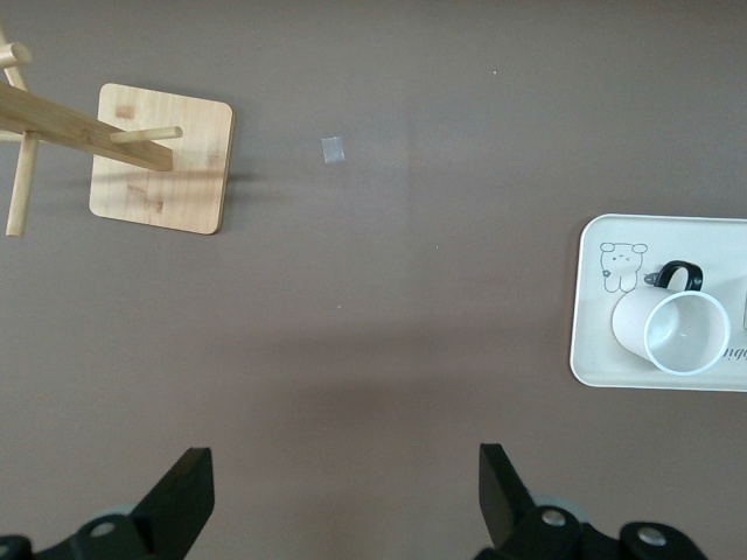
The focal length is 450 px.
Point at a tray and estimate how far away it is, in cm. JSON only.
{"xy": [623, 245], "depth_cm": 56.4}
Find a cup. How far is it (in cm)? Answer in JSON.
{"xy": [675, 329], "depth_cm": 57.7}
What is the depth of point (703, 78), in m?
0.542
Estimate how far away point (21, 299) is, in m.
0.575
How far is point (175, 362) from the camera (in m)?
0.582
